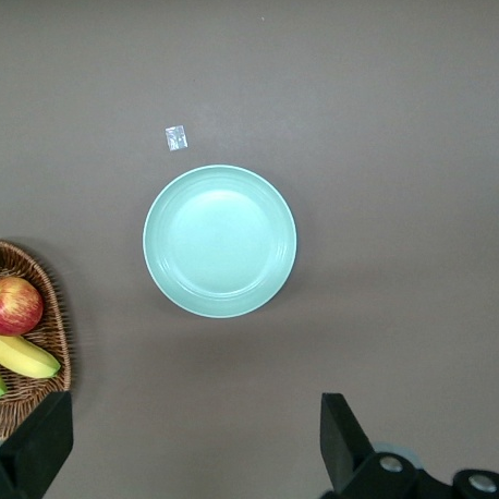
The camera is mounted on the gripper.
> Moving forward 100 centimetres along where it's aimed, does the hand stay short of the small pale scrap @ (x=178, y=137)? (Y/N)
N
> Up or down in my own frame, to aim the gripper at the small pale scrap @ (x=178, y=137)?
up
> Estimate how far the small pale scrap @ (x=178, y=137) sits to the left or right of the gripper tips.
5.1 centimetres left
